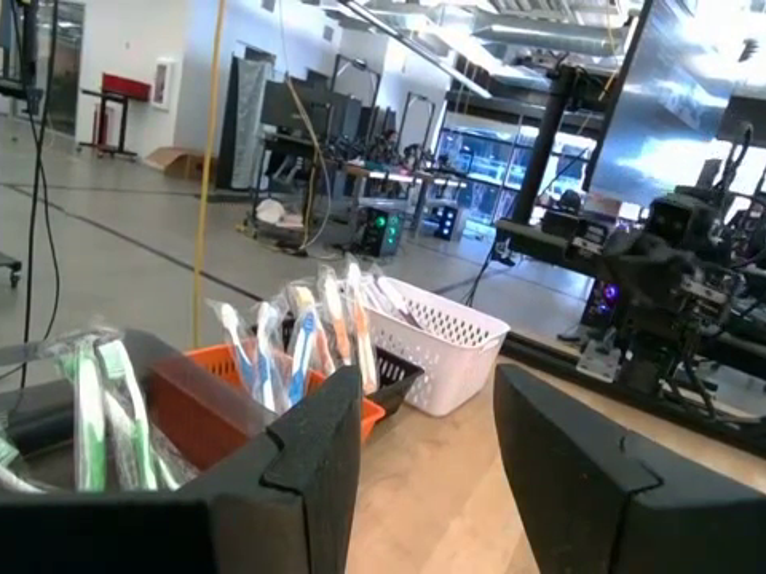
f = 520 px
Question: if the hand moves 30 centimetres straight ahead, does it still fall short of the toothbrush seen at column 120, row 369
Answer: No.

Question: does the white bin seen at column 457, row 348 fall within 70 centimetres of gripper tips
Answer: Yes.

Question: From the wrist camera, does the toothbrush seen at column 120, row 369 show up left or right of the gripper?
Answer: left

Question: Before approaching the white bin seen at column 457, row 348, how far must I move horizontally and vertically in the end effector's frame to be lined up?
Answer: Right 6.6 centimetres and down 16.8 centimetres.

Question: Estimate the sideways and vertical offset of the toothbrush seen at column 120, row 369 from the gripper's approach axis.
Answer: Left 17.8 centimetres and down 10.5 centimetres.

